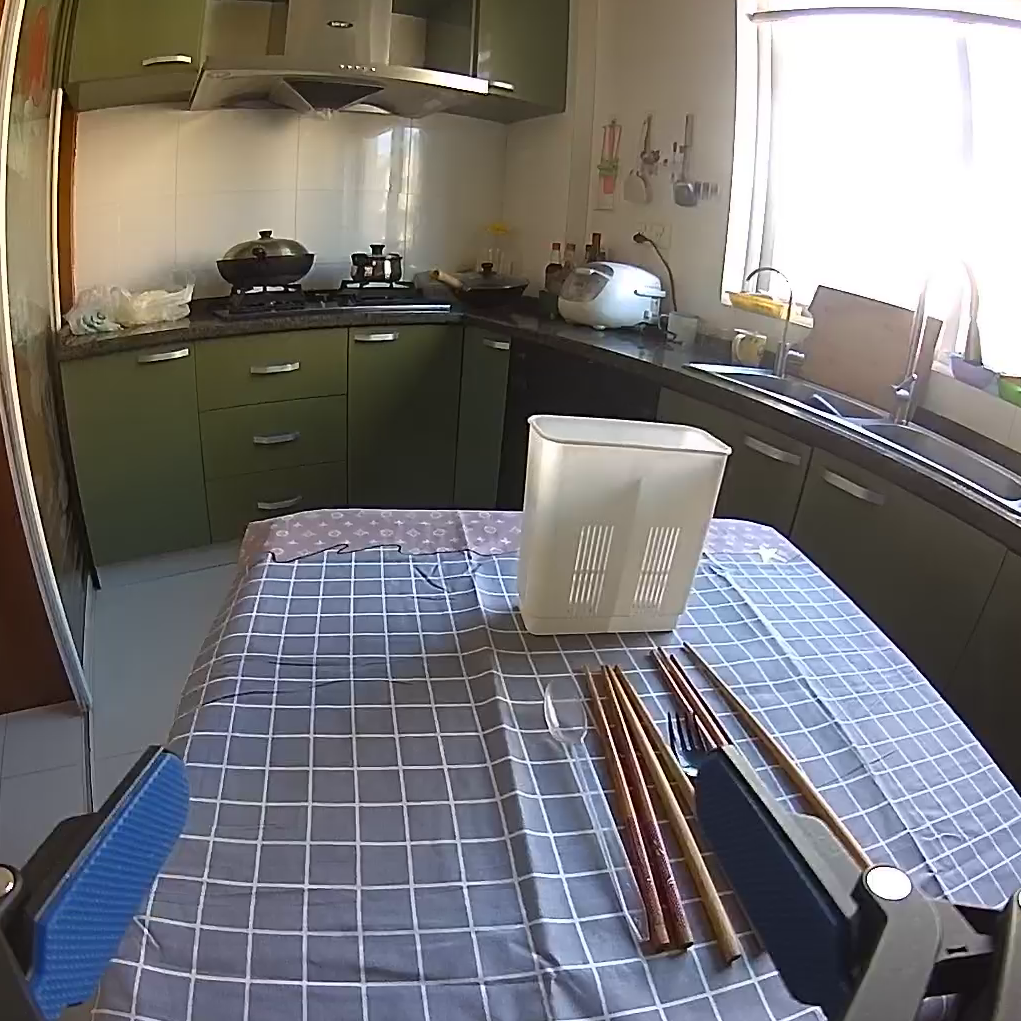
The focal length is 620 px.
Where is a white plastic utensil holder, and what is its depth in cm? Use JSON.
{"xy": [623, 522], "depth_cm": 42.1}
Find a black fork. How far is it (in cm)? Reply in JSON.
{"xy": [685, 739], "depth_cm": 37.0}
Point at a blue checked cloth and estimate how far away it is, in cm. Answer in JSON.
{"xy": [366, 828], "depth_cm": 30.9}
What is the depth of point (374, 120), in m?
1.861
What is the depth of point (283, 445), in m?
1.851
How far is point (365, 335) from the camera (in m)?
1.776
